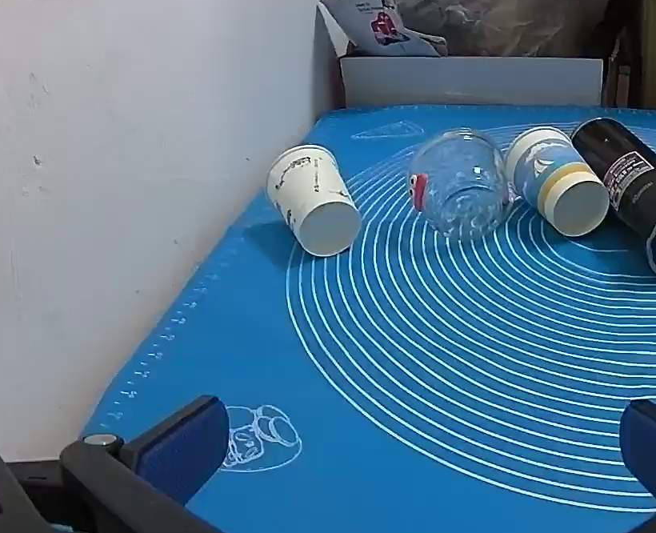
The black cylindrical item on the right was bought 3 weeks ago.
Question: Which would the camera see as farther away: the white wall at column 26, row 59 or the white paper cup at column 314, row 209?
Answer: the white paper cup

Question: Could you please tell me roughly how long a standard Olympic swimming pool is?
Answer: 50 metres

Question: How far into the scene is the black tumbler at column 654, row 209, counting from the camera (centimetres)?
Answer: 36.3 cm

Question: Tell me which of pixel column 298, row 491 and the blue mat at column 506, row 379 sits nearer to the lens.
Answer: pixel column 298, row 491

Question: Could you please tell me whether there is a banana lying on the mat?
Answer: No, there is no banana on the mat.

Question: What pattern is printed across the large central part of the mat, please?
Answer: It has a set of white concentric circles printed on it.

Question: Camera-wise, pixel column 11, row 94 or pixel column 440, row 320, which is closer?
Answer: pixel column 11, row 94

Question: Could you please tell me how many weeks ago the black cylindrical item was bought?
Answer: The black cylindrical item was bought 3 weeks ago.

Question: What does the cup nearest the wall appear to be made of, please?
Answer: It appears to be made of paper.

